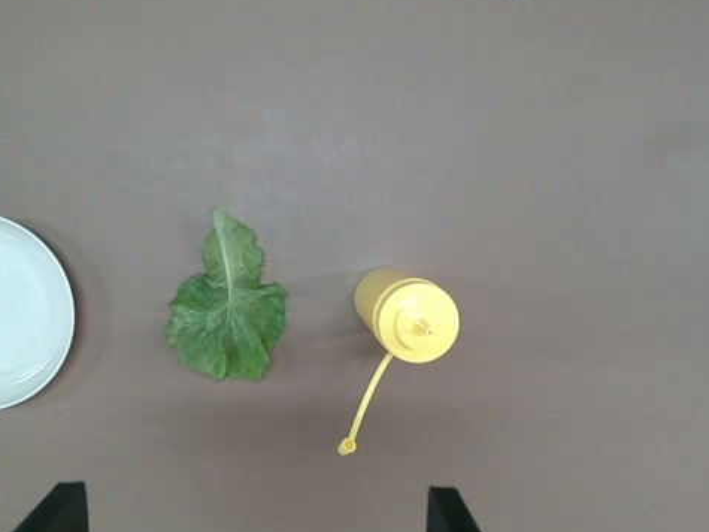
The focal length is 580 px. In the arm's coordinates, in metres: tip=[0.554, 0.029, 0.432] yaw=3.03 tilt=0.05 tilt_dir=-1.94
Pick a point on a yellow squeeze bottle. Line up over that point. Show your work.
Yellow squeeze bottle: pixel (412, 319)
Spot straight below the gripper: (280, 320)
Offset right in the image: about 0.098 m
Offset up in the image: about 0.021 m
Image right, in the arm's axes = (cos(yaw), sin(yaw)) = (cos(3.03), sin(3.03)) = (-0.994, 0.111)
Image up, in the arm's axes = (-sin(yaw), cos(yaw)) = (-0.111, -0.994)
Move = offset right * image right + offset up * image up = 0.098 * (-0.994, 0.111) + 0.021 * (-0.111, -0.994) = (-0.100, -0.010) m
New position = tip + move = (0.554, 0.029) + (-0.100, -0.010) = (0.454, 0.019) m
Distance to move = sqrt((-0.100)^2 + (-0.010)^2) = 0.100 m
Lined up to begin with (within 0.02 m)? 0.100 >= 0.02, so no
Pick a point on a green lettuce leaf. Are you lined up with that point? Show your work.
Green lettuce leaf: pixel (226, 311)
Spot straight below the gripper: (280, 320)
Offset right in the image: about -0.055 m
Offset up in the image: about 0.011 m
Image right, in the arm's axes = (cos(yaw), sin(yaw)) = (cos(3.03), sin(3.03)) = (-0.994, 0.111)
Image up, in the arm's axes = (-sin(yaw), cos(yaw)) = (-0.111, -0.994)
Move = offset right * image right + offset up * image up = -0.055 * (-0.994, 0.111) + 0.011 * (-0.111, -0.994) = (0.053, -0.017) m
New position = tip + move = (0.554, 0.029) + (0.053, -0.017) = (0.607, 0.012) m
Distance to move = sqrt(0.053^2 + (-0.017)^2) = 0.056 m
Lined up (within 0.02 m)? 0.056 >= 0.02, so no
